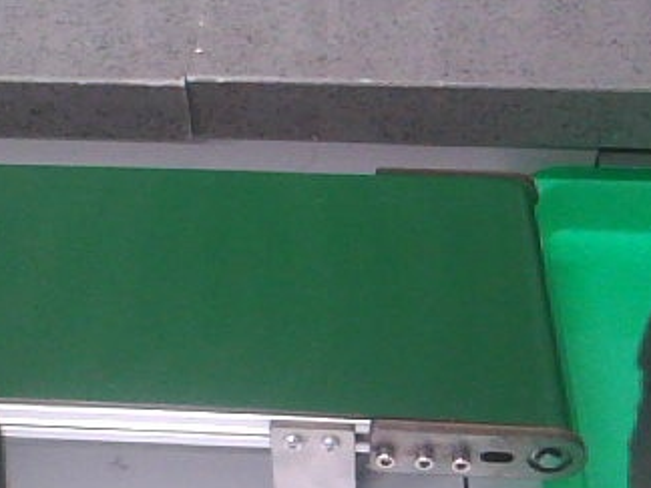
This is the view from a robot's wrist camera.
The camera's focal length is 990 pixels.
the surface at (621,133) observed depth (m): 0.528
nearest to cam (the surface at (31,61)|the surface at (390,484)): surface at (390,484)
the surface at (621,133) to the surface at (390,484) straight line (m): 0.222
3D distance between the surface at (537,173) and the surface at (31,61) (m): 0.289
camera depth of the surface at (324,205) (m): 0.480
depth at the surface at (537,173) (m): 0.557
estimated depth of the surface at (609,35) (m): 0.549
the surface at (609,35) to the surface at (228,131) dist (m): 0.218
